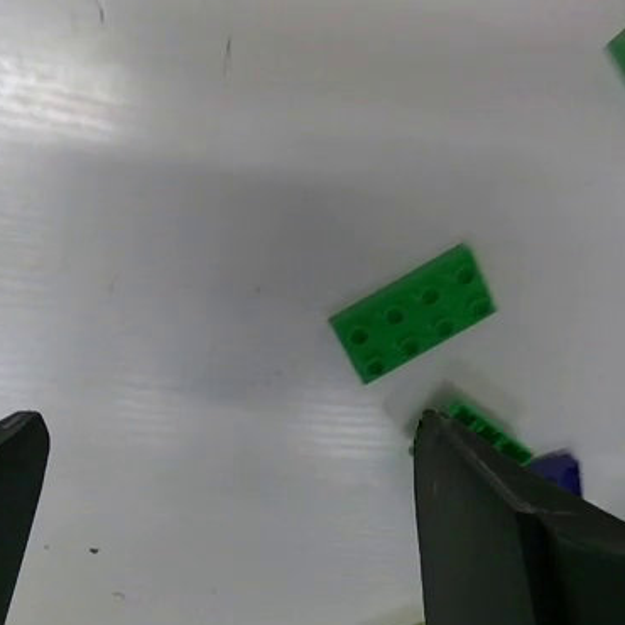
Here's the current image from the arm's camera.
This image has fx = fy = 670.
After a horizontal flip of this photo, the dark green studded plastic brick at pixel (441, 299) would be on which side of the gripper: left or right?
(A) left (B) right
A
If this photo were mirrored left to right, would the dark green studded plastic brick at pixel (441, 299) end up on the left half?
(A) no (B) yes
B
